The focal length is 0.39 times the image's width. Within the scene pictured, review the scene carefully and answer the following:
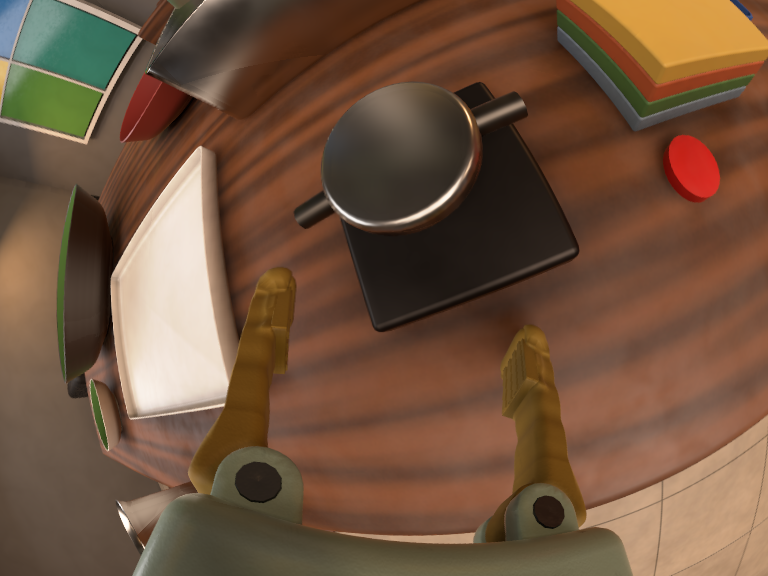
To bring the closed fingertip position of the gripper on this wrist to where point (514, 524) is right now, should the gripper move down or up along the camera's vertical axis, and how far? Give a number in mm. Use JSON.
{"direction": "down", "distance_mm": 36}

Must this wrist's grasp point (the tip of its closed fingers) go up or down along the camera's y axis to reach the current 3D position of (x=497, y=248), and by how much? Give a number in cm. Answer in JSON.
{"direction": "up", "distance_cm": 3.6}

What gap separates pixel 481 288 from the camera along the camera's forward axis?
0.467 ft

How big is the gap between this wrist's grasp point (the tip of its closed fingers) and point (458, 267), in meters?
0.040

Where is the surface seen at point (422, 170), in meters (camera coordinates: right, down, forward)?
(0.013, -0.041, 0.099)

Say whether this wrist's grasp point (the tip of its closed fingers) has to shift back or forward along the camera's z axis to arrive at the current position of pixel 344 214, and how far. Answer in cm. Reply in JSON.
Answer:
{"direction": "back", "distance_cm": 2.2}

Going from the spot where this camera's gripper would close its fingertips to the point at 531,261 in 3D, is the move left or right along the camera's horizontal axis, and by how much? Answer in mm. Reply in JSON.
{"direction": "right", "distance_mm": 60}

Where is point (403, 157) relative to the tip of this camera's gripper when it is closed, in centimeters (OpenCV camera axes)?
(-0.3, -6.4, -3.2)

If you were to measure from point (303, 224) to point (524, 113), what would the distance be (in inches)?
4.21

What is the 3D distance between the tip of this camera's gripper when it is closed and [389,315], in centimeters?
2.9

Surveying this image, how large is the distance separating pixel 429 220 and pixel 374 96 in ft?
0.203

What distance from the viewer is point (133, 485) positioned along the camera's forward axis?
6.029 ft

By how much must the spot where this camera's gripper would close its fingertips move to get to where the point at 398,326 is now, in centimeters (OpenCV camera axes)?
(-0.2, 0.5, 3.0)

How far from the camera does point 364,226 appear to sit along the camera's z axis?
10.9 centimetres

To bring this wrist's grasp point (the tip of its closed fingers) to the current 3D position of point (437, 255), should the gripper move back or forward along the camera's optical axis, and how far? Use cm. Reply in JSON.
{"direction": "forward", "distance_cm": 1.8}

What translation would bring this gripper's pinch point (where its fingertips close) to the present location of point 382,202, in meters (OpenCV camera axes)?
(-0.011, -0.047, -0.030)

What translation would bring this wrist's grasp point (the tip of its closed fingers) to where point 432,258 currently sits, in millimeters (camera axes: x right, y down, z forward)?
(15, -31, 19)

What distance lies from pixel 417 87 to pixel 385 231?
6.1 centimetres

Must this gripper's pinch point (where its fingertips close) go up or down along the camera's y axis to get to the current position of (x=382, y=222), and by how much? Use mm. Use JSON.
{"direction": "up", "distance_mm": 39}

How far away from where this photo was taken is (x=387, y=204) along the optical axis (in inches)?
4.08
